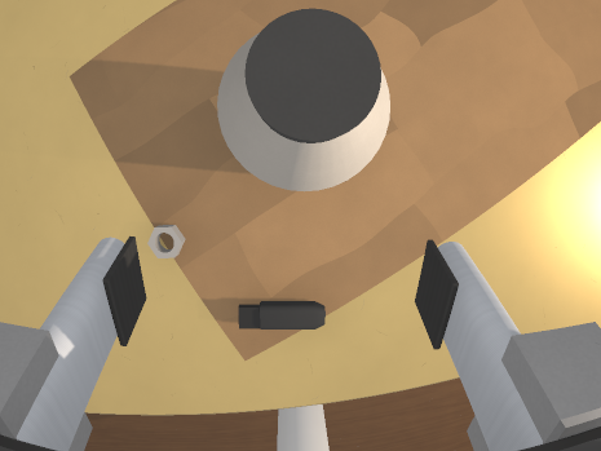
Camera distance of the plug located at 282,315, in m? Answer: Roughly 0.251 metres.
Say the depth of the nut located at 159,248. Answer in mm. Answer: Approximately 251 millimetres.
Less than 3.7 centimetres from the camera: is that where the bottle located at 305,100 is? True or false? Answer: False.
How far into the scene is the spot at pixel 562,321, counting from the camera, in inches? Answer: Close to 10.9 inches.
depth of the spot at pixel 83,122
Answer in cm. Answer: The spot at pixel 83,122 sits about 24.4 centimetres away.
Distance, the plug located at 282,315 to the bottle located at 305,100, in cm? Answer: Close to 18.4 centimetres.
